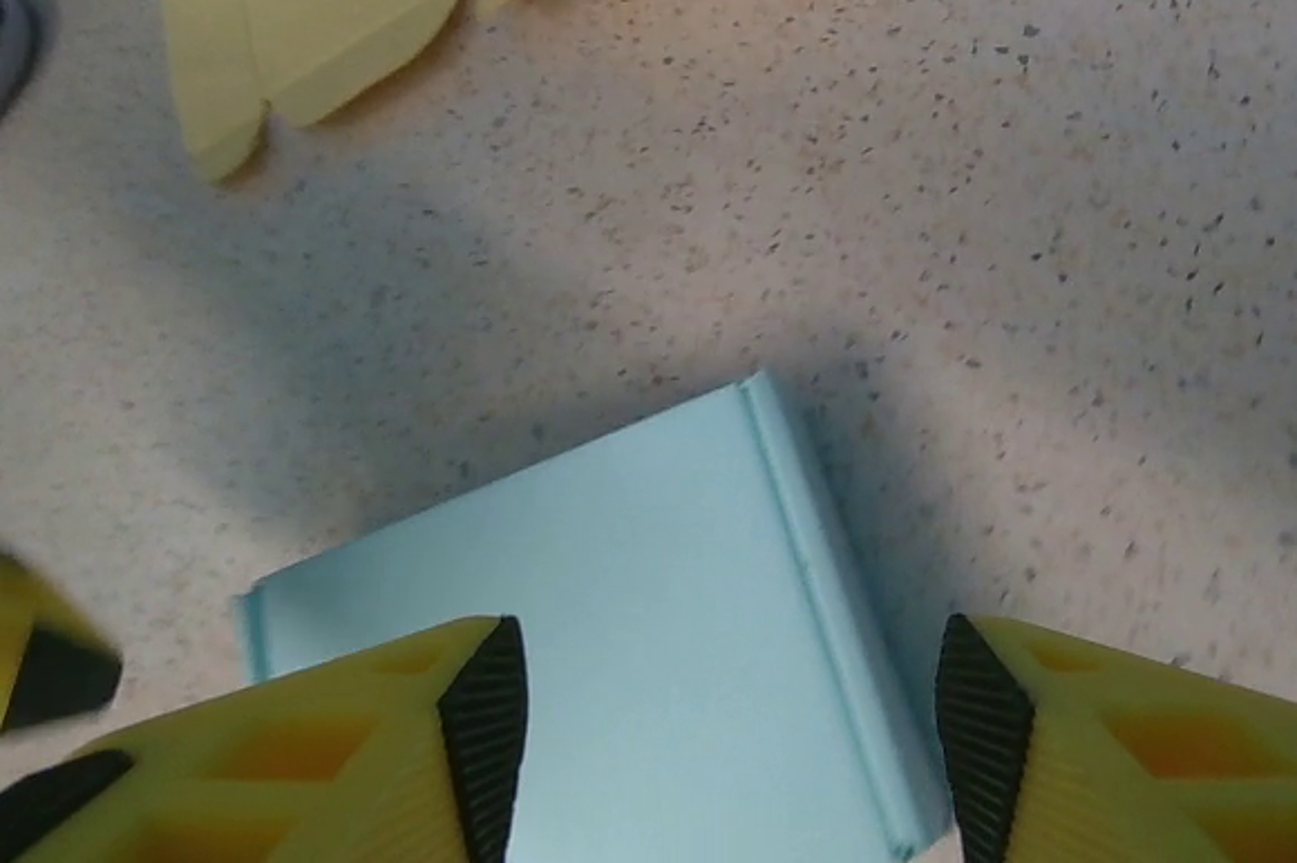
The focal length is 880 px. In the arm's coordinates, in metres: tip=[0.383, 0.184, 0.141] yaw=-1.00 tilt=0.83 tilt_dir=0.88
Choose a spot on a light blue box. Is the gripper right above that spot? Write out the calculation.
Light blue box: at (723, 718)
Spot straight below the gripper: (882, 640)
Offset right in the image ≈ -0.032 m
Offset up in the image ≈ -0.015 m
Image right, in the arm's axes = (cos(yaw), sin(yaw)) = (cos(-1.00), sin(-1.00)) = (0.540, -0.841)
Image up, in the arm's axes = (-sin(yaw), cos(yaw)) = (0.841, 0.540)
Move = offset right × image right + offset up × image up = -0.032 × (0.540, -0.841) + (-0.015) × (0.841, 0.540) = (-0.030, 0.019) m
New position = tip + move = (0.383, 0.184) + (-0.030, 0.019) = (0.353, 0.203) m
Length of the move = √((-0.030)² + 0.019²) = 0.036 m
Lined up (within 0.02 m)? 0.036 ≥ 0.02, so no
